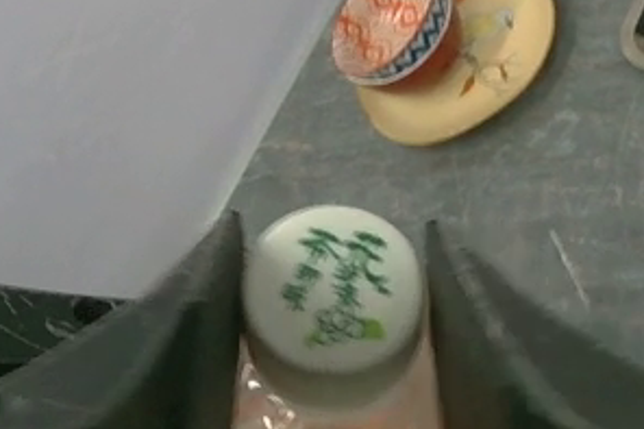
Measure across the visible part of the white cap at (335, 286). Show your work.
True size ~ 3.2 cm
Edges: (335, 205), (335, 406)
Size in the image = 406 - 205 = 201 px
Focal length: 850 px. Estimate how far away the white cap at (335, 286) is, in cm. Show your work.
Depth = focal length * true size / size in the image = 850 * 3.2 / 201 = 13.5 cm
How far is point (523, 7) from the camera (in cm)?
73.2
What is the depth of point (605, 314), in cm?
57.9
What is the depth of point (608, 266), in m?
0.594
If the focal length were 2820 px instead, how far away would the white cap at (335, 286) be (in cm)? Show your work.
Depth = focal length * true size / size in the image = 2820 * 3.2 / 201 = 44.9 cm
